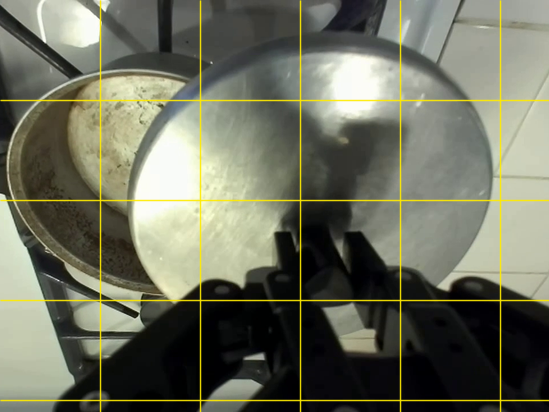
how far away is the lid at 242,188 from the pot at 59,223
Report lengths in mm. 162 mm
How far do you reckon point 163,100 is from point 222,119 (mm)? 127 mm
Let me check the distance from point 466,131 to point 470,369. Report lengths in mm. 98 mm
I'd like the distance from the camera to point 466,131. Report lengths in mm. 156 mm
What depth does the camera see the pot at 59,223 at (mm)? 259 mm
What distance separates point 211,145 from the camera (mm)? 148 mm
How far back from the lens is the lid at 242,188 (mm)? 159 mm
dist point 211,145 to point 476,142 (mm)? 97 mm
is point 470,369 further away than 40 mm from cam yes
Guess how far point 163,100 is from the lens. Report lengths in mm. 254 mm
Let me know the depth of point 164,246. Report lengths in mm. 170 mm
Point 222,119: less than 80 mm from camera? no
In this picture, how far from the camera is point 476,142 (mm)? 160 mm
